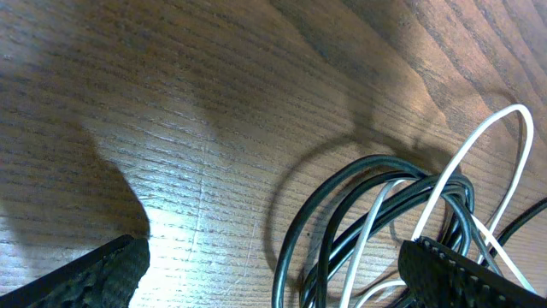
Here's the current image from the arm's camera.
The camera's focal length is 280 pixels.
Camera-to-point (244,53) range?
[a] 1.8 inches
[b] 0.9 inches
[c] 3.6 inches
[c] 3.6 inches
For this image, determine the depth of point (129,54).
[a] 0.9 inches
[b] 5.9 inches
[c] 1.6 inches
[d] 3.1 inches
[d] 3.1 inches
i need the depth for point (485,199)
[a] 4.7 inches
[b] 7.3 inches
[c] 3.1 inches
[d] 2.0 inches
[b] 7.3 inches
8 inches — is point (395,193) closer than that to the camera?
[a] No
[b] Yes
[b] Yes
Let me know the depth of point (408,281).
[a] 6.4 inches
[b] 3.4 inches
[b] 3.4 inches
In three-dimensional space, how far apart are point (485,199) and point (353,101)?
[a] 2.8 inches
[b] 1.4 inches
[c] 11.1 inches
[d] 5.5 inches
[d] 5.5 inches
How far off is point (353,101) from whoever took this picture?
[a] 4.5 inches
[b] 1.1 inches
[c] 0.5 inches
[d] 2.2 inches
[a] 4.5 inches
